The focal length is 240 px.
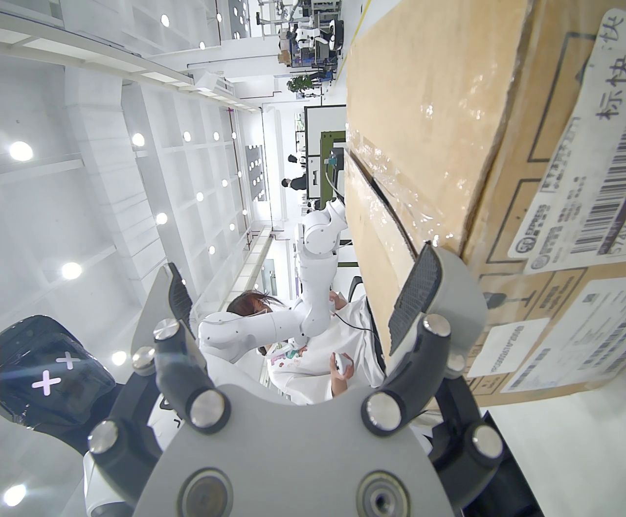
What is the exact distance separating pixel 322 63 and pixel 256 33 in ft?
7.43

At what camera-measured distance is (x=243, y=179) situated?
7705 mm

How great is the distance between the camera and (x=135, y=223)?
14.400 feet

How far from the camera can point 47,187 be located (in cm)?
320.5

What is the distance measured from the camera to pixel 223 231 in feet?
22.86

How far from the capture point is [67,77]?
3350 millimetres

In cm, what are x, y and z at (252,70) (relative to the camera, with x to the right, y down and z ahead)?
(-129.4, -447.6, 576.8)

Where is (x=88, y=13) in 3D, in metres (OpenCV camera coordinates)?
(-3.348, -3.652, 3.164)

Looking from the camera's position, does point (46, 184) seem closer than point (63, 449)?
No

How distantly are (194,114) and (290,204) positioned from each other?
3496 millimetres

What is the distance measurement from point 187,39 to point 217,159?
2.90 metres

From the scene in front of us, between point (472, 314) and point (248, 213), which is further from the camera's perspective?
point (248, 213)

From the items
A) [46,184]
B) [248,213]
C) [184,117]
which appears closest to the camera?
[46,184]

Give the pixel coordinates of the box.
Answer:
(431, 122)

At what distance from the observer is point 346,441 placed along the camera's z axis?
52 mm

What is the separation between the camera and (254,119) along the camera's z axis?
7.33m

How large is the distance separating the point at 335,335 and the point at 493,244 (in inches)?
35.05

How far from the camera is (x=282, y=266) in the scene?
704.6cm
